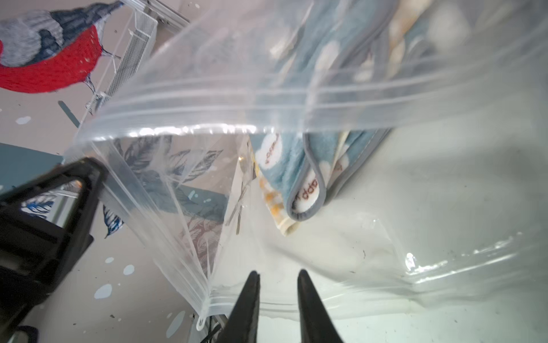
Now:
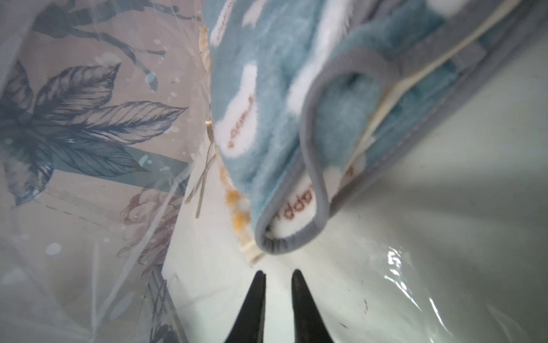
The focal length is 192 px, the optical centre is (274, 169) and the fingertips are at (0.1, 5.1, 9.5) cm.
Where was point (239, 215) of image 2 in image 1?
[275, 205]
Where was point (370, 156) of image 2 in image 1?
[350, 156]
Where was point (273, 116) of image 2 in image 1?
[290, 140]
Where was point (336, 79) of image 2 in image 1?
[317, 116]
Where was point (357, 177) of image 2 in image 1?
[344, 170]
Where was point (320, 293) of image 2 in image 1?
[334, 256]
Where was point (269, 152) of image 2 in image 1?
[290, 160]
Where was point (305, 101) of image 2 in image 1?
[303, 129]
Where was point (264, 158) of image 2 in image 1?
[287, 164]
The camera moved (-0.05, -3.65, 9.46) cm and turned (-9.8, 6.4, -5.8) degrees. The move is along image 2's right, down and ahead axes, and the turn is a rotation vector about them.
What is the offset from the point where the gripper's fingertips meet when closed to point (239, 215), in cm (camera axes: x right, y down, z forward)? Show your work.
In image 1: (275, 205)
Lens distortion: small
Corrected for the turn = (275, 205) rotated by (9.8, -6.4, 5.8) degrees = (252, 171)
Disparity in y = 171 - 215 = -44 px
Pixels from centre = 171 - 169 = 2 px
Depth = (focal length × move down - pixels from centre × move ahead) / disparity = (192 × (-3.65) - 2 × 9.46) / (-44) = (-700.8 - 18.92) / (-44) = -719.72 / (-44) = 16.4 cm
Right of the camera ≈ -3.0 cm
Down from the camera ≈ 3.6 cm
Offset = (right, down, depth) - fingertips = (-3.0, 3.6, 16.4) - (0.1, 5.1, 9.5) = (-3.1, -1.5, 6.9) cm
Is that point where the fingertips would close? no
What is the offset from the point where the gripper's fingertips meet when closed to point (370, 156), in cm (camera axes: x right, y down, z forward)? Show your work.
In image 1: (350, 156)
Lens distortion: small
Corrected for the turn = (350, 156) rotated by (9.8, -6.4, 5.8) degrees = (330, 130)
Disparity in x = 330 - 370 = -40 px
Pixels from centre = 330 - 274 = 56 px
Depth = (focal length × move right - pixels from centre × move ahead) / disparity = (192 × (-0.05) - 56 × 9.46) / (-40) = (-9.6 - 529.76) / (-40) = -539.36 / (-40) = 13.5 cm
Right of the camera = (x - centre x) × depth / focal length = (370 - 274) × 13.5 / 192 = 6.8 cm
Down from the camera = (y - centre y) × depth / focal length = (156 - 169) × 13.5 / 192 = -0.9 cm
Offset = (right, down, depth) - fingertips = (6.8, -0.9, 13.5) - (0.1, 5.1, 9.5) = (6.7, -6.0, 4.0) cm
Is that point where the fingertips would close? no
